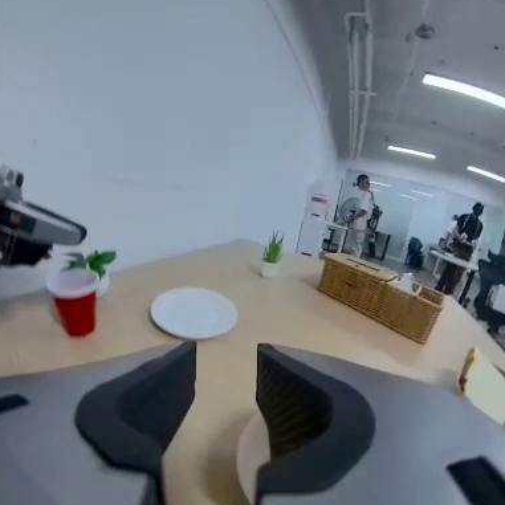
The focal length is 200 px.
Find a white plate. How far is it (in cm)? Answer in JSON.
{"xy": [194, 310], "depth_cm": 36.4}
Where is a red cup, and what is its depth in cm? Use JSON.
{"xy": [74, 305], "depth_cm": 22.1}
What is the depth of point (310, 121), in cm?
186.2
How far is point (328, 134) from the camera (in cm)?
288.8
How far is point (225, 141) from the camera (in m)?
0.807
